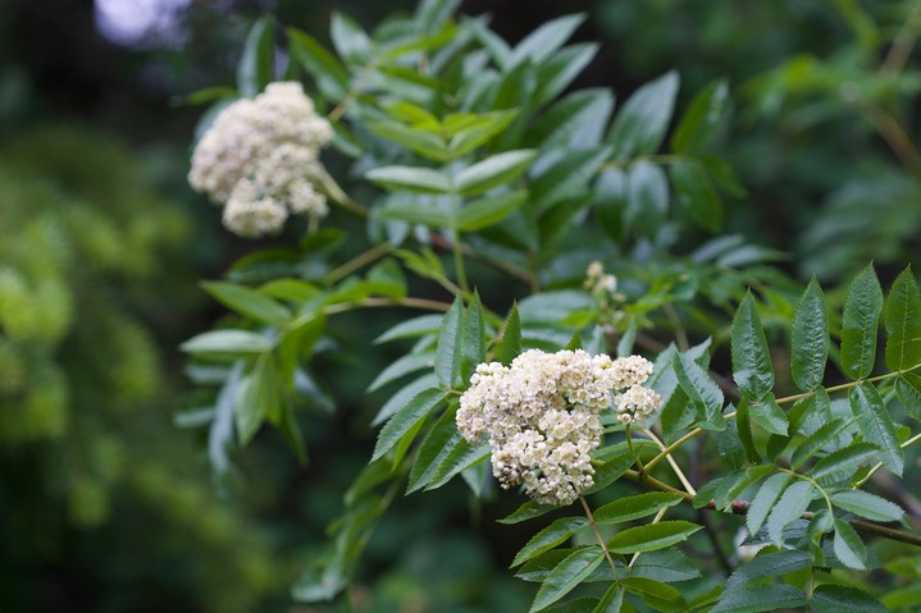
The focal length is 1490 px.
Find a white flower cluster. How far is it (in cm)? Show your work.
Position in the image: (551, 416)
Opposite edges: (472, 442), (651, 370)
Size in pixels = sqrt((651 - 472)^2 + (442 - 370)^2) = 193 px
Physical size ≈ 8.0 cm
Depth = focal length * physical size / size in pixels = 1490 * 8.0 / 193 = 61.8 cm
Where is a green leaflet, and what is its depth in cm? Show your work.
Position in the image: (861, 325)
Opposite edges: (855, 379), (867, 266)
Size in pixels = sqrt((867 - 855)^2 + (379 - 266)^2) = 114 px
Physical size ≈ 4.9 cm
Depth = focal length * physical size / size in pixels = 1490 * 4.9 / 114 = 64.0 cm
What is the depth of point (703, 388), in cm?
63.7
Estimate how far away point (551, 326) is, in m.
0.792
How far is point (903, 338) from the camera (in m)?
0.643
